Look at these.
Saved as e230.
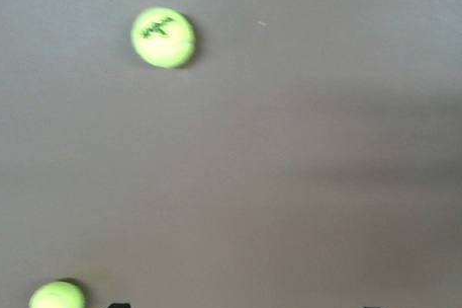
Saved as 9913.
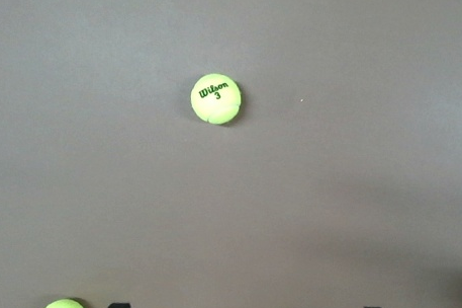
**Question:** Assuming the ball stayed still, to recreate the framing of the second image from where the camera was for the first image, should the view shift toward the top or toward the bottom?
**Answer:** toward the top

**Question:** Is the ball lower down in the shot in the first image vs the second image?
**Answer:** no

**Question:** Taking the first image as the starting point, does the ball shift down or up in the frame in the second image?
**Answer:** down

